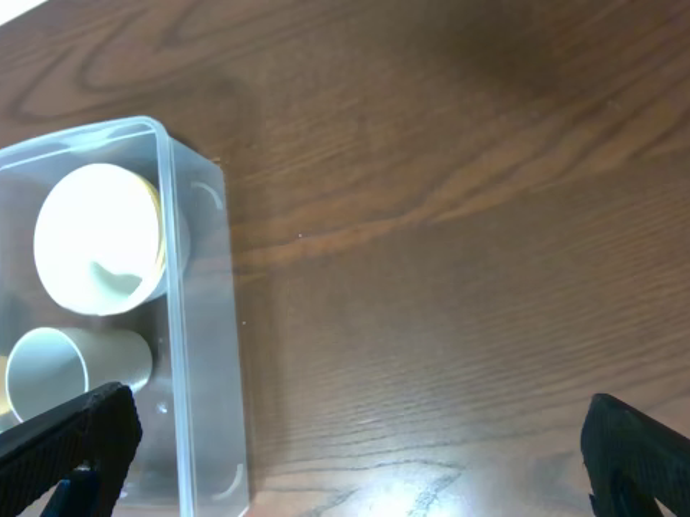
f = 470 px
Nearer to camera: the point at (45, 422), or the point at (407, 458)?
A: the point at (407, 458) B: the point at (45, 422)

B

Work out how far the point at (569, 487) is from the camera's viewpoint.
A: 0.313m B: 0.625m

A

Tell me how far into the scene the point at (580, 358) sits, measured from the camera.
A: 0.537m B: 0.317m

B

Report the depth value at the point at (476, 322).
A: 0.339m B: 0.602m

A

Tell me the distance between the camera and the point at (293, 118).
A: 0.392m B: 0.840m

A

